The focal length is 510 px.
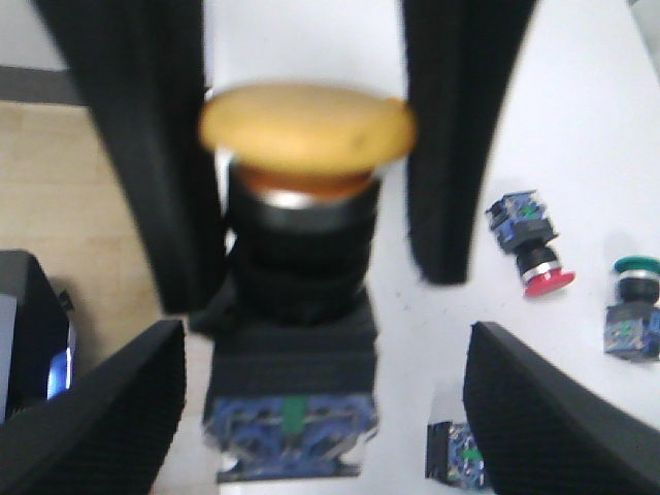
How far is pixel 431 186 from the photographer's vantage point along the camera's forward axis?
0.268 ft

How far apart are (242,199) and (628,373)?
422 mm

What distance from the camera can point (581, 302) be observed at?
417 millimetres

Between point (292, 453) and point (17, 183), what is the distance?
118.3cm

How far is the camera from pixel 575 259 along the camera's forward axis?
43.2cm

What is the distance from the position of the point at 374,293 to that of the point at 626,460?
30.3cm

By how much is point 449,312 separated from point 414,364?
0.164 ft

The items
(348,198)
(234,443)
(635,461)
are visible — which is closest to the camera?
(635,461)

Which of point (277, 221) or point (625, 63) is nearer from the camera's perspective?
point (277, 221)

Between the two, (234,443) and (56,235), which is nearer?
(234,443)

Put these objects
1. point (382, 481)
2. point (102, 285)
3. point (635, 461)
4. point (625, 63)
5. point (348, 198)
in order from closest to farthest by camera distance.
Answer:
point (635, 461) → point (348, 198) → point (382, 481) → point (625, 63) → point (102, 285)

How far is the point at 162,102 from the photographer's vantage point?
0.07 metres

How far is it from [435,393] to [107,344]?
0.84 m

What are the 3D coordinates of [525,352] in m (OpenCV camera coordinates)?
(0.038, 0.022, 0.099)

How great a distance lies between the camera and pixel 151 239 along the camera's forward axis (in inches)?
3.09

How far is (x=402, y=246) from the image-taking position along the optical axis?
0.39 m

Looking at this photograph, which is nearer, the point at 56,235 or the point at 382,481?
the point at 382,481

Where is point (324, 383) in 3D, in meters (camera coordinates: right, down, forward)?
(0.000, 0.030, 0.104)

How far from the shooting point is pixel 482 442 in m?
0.11

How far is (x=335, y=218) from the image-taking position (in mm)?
85

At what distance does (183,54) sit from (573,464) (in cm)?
7.9

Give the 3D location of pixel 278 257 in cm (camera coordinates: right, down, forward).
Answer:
(-0.8, 0.4, 8.9)

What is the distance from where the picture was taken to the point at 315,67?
0.44m
